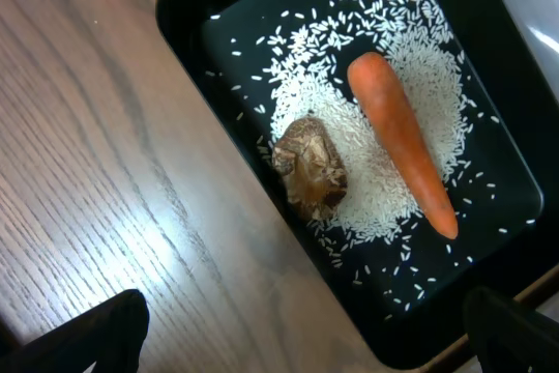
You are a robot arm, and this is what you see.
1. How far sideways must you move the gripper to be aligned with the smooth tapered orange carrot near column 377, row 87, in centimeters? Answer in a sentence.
Seen from the wrist camera, the smooth tapered orange carrot near column 377, row 87 is offset from the fingertips by 4.4 cm right.
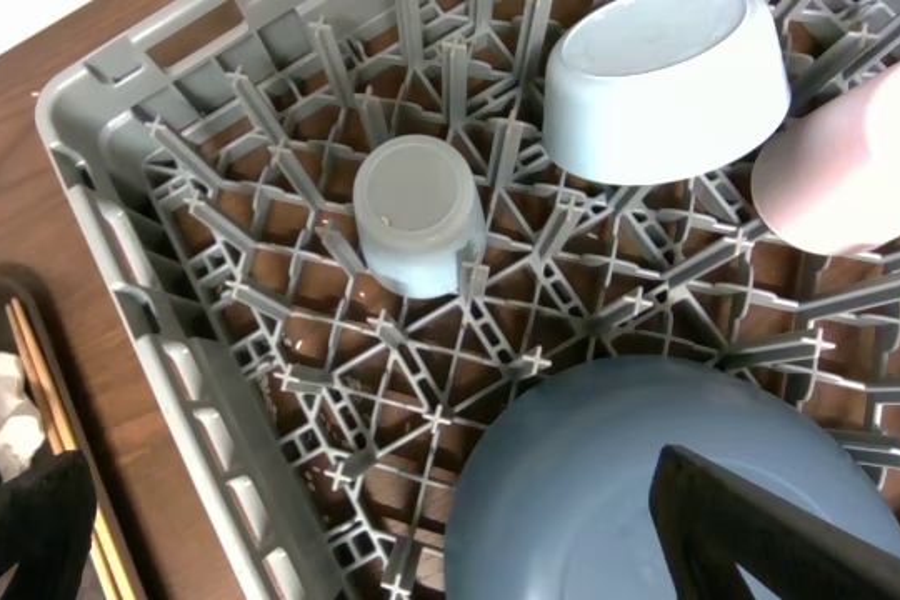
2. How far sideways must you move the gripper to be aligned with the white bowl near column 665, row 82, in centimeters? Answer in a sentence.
Seen from the wrist camera, the white bowl near column 665, row 82 is offset from the fingertips by 12.4 cm right.
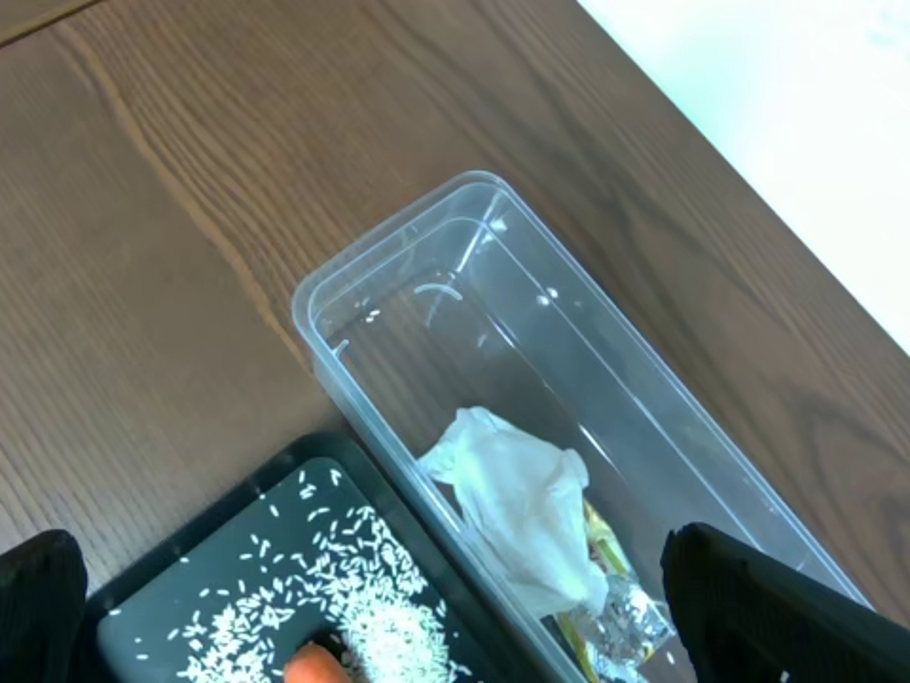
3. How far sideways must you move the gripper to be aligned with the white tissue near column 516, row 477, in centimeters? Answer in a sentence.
Seen from the wrist camera, the white tissue near column 516, row 477 is offset from the fingertips by 7.8 cm right.
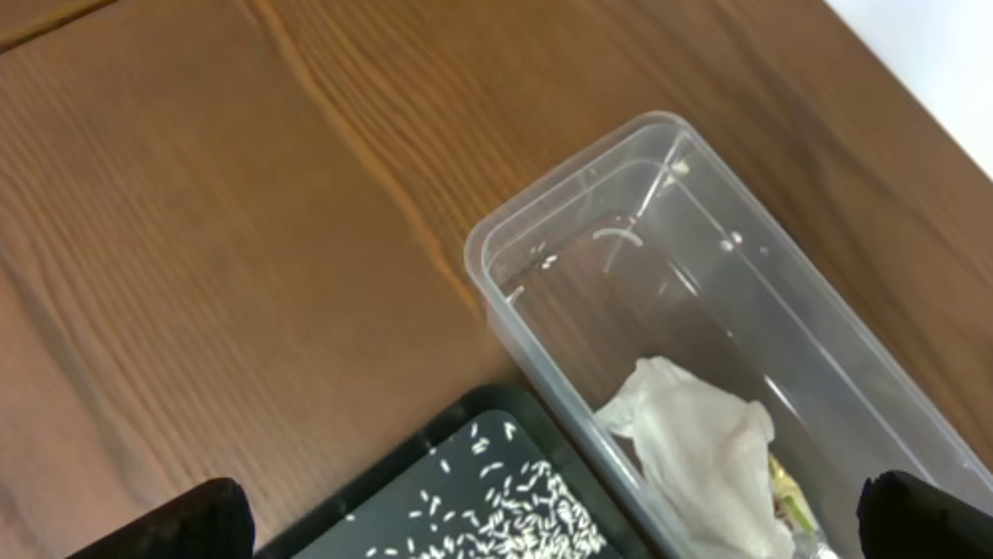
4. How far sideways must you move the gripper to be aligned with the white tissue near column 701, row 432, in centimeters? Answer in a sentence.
Seen from the wrist camera, the white tissue near column 701, row 432 is offset from the fingertips by 7.6 cm right.
